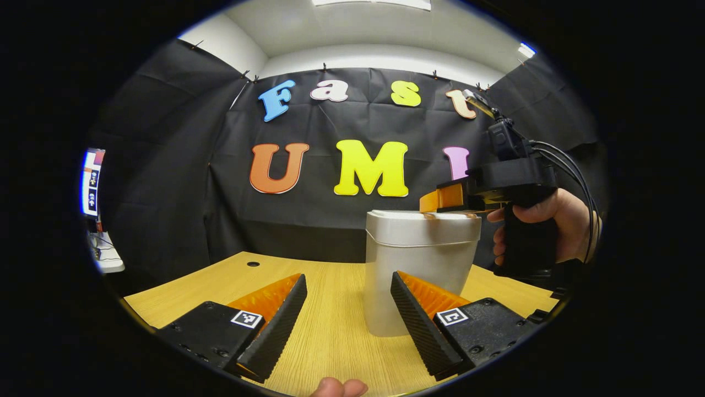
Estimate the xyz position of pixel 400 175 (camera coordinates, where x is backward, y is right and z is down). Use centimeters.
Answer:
(-83.0, 24.5, -15.1)

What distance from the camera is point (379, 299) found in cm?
24.9

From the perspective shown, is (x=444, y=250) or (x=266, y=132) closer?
(x=444, y=250)

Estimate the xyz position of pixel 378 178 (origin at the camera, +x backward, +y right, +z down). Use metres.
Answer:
(-0.827, 0.131, -0.126)

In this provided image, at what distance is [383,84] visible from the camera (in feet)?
2.734

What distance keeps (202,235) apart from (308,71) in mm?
1331

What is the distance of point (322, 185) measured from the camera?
81.3cm

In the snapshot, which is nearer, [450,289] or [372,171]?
[450,289]

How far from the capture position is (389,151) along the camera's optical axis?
0.830m

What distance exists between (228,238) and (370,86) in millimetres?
1273

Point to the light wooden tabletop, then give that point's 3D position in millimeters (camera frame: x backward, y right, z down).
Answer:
[336,331], at (-281, -31, 314)

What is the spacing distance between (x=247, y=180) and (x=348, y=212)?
1.830 feet

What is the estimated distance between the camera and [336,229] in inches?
30.99

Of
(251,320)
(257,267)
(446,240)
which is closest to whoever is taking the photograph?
(251,320)

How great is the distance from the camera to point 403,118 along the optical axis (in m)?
0.835

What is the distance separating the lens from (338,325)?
30.4 cm

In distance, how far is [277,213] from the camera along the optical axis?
0.787 m

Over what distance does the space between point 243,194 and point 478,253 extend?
4.370ft
